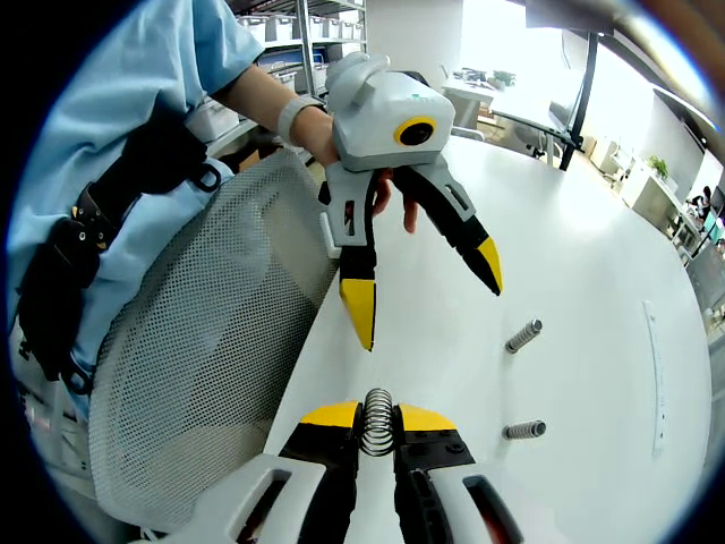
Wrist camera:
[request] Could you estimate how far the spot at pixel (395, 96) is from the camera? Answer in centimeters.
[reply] approximately 10.2 cm
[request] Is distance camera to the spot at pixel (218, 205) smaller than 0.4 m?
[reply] yes
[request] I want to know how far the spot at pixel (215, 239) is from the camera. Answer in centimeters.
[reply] approximately 20.4 cm
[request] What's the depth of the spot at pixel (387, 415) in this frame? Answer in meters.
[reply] approximately 0.104 m
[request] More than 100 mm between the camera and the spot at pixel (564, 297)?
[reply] yes
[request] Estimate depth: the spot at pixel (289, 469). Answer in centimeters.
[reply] approximately 5.3 cm
